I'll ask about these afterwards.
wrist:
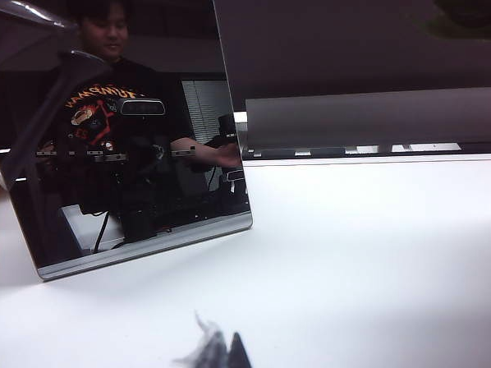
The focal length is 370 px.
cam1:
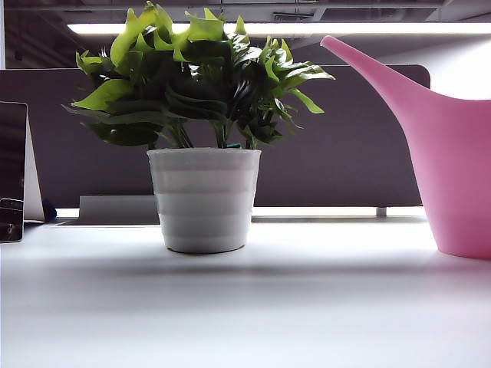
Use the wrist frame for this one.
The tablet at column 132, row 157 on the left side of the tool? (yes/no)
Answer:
yes
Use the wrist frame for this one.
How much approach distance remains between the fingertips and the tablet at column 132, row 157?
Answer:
22.9 cm
